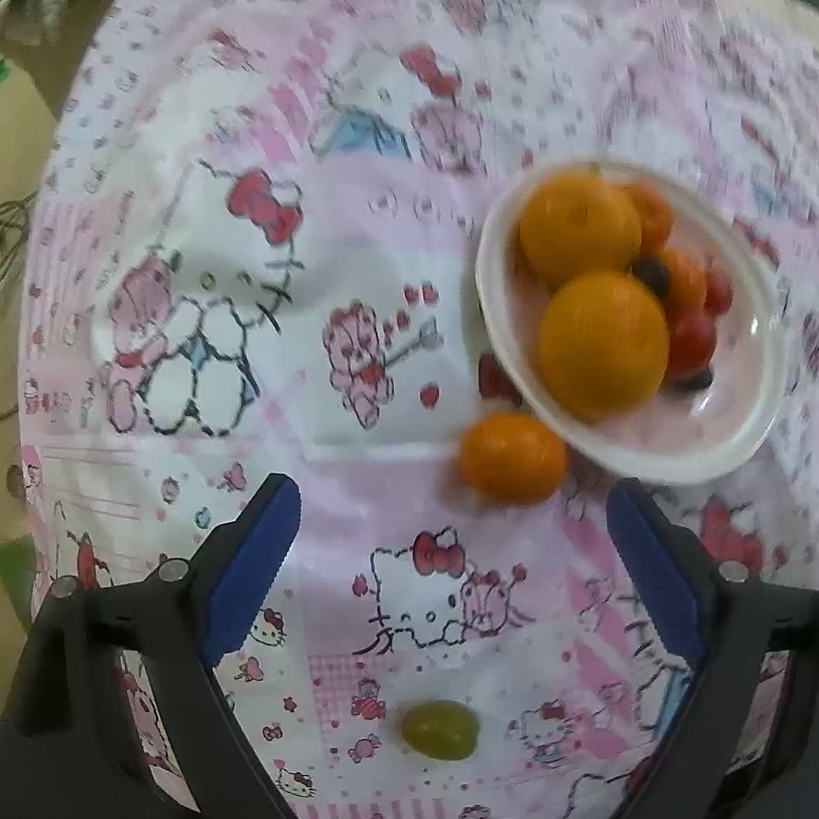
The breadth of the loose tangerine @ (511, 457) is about 4.6 cm.
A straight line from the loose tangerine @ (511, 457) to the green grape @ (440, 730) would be 11.8 cm long.
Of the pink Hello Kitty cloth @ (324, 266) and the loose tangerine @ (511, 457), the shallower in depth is the loose tangerine.
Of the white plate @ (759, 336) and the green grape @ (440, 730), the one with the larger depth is the white plate.
